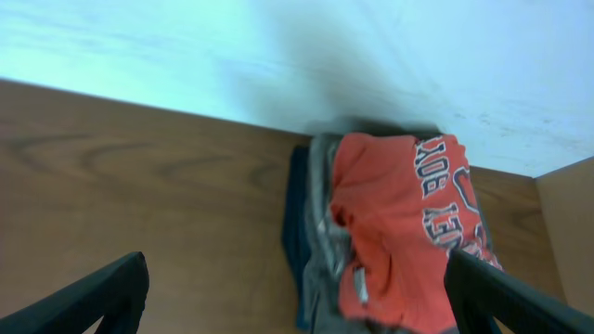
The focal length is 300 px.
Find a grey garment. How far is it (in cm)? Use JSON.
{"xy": [332, 237], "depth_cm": 38.0}
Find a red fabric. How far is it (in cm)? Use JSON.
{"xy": [384, 166], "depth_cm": 35.7}
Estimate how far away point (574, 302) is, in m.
0.495
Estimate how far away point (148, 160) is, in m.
0.451
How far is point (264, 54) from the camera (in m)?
0.362
